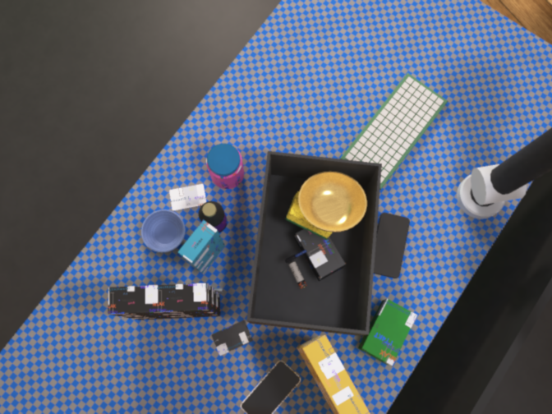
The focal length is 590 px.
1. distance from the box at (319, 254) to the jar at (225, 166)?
1 ft
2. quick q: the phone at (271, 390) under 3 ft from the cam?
no
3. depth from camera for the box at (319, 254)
5 ft
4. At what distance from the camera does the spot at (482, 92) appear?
5 ft
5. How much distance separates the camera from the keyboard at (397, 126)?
5 ft
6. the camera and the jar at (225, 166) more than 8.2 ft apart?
no
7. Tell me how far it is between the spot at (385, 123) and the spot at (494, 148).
1 ft
